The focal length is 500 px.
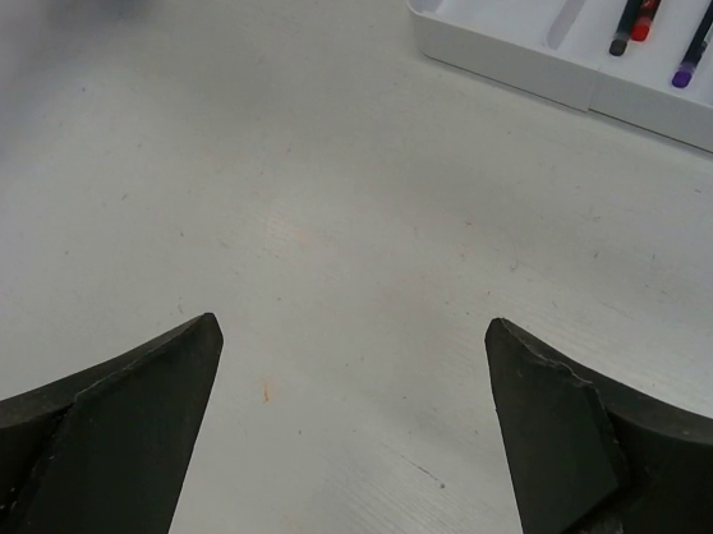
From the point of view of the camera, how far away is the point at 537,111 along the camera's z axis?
322mm

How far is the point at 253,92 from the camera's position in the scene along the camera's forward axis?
392 mm

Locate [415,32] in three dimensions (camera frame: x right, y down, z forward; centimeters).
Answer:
(4.1, -15.9, 33.9)

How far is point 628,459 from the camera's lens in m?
0.069

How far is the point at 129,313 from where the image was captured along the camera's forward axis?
1.196 ft

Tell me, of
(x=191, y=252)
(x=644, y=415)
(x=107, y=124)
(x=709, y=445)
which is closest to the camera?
(x=709, y=445)

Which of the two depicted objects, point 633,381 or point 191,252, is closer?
point 633,381

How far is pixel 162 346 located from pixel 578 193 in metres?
0.264

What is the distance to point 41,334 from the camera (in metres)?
0.382

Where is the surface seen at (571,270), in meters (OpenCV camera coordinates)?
(0.126, 0.002, 0.287)

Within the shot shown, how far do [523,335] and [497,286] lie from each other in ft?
0.580

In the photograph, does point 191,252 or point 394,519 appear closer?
point 394,519

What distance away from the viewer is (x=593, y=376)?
9.8 centimetres

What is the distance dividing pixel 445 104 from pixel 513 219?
97mm

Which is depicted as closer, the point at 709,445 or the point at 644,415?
the point at 709,445

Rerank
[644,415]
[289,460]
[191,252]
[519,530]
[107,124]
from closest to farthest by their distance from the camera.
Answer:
[644,415]
[519,530]
[289,460]
[191,252]
[107,124]

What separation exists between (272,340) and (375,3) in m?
0.266

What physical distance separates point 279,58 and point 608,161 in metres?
0.255

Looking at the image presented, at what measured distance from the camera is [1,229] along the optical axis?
425 millimetres

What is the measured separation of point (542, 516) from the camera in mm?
102

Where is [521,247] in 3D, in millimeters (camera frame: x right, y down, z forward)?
(100, -12, 299)

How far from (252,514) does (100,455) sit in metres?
0.241

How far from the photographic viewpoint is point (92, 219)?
0.400m
